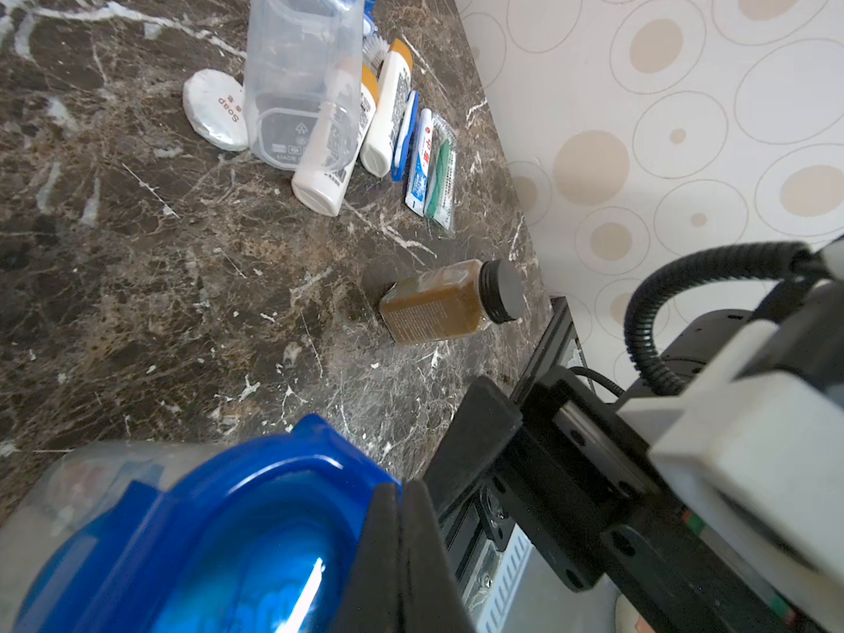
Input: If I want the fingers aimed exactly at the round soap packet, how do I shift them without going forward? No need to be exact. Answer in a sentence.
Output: Before approaching the round soap packet, the arm must first move 108mm left and 69mm up.
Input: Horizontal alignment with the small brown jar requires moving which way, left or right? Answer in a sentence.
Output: Relative to the end effector, the small brown jar falls on the right.
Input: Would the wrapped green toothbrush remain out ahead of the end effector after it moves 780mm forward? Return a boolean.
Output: false
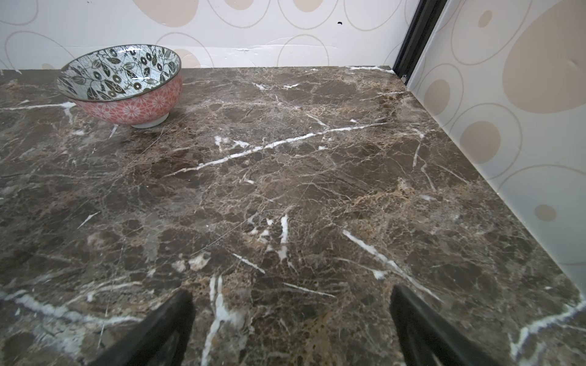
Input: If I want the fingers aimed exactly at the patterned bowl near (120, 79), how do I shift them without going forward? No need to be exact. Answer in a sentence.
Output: Before approaching the patterned bowl, the arm must first move 221mm left and 81mm up.
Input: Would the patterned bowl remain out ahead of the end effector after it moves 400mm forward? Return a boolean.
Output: false
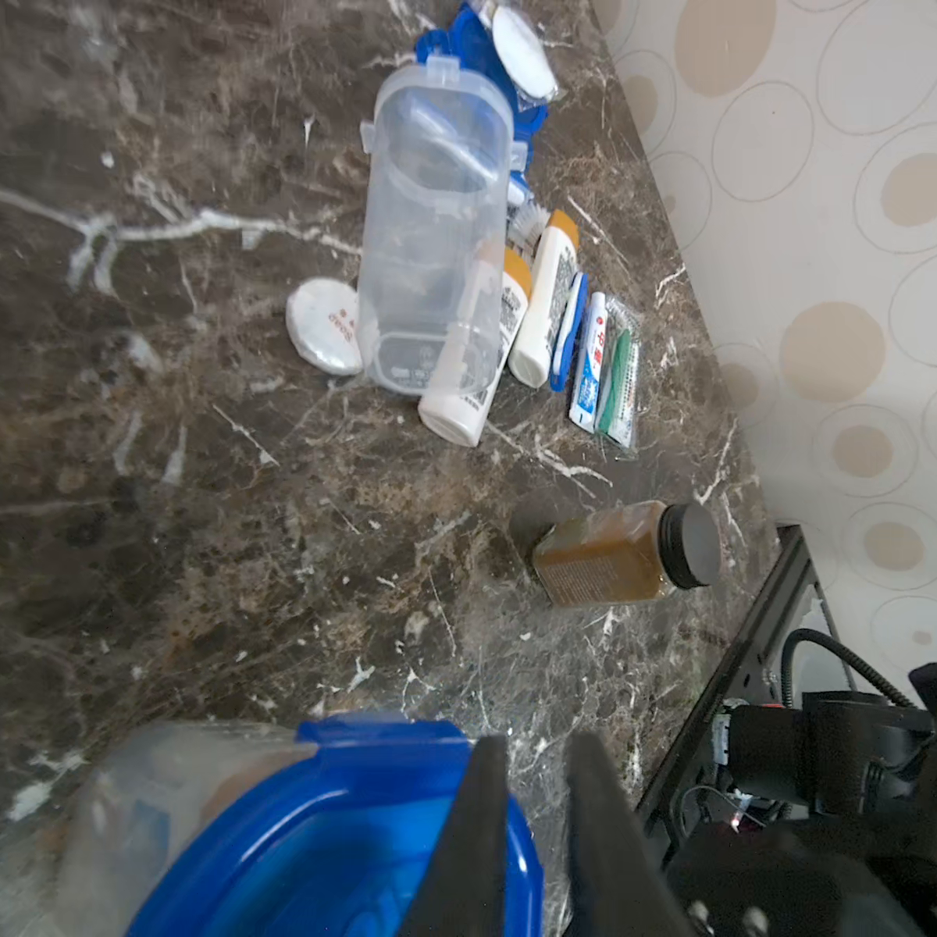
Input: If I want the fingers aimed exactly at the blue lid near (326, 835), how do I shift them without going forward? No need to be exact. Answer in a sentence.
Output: Before approaching the blue lid near (326, 835), the arm must first move 35mm left and 2mm down.
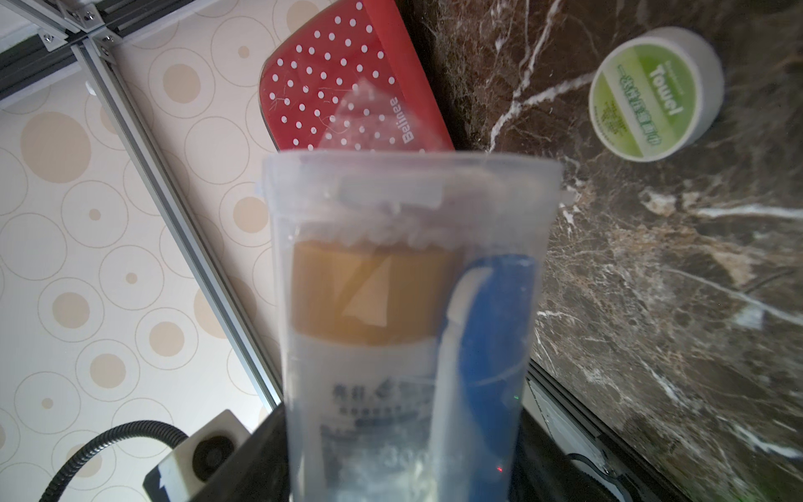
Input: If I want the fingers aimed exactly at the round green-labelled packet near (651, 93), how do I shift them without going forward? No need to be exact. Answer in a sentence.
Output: Before approaching the round green-labelled packet near (651, 93), the arm must first move 96mm right and 90mm up.
